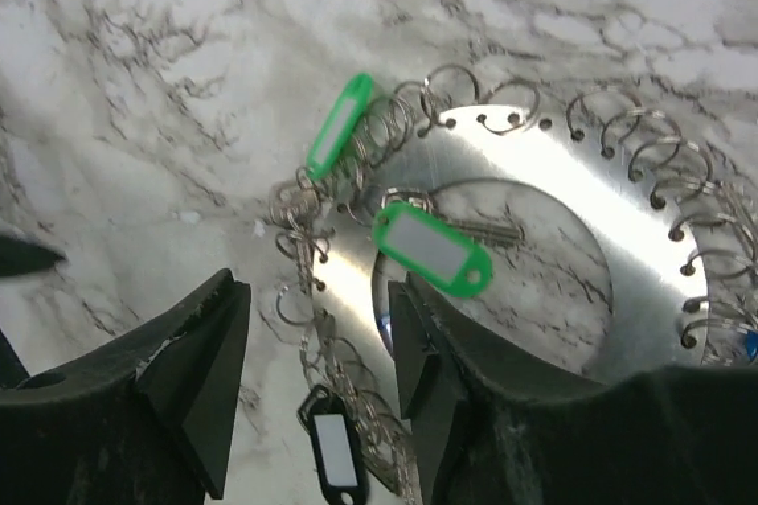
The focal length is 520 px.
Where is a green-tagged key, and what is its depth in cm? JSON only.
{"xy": [409, 235], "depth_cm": 20.6}
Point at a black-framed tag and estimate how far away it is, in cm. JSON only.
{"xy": [336, 443], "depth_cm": 21.9}
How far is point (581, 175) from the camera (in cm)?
18.1
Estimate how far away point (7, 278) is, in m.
0.170
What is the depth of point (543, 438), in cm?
4.5
